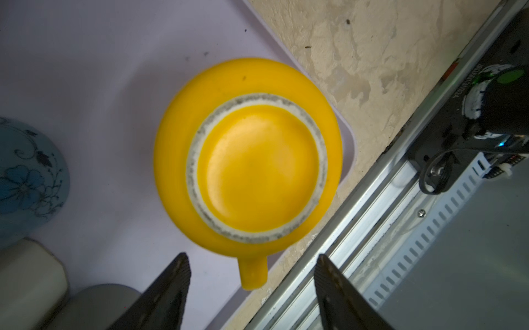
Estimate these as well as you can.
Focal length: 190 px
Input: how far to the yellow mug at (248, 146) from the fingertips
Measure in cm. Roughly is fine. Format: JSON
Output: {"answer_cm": 6}
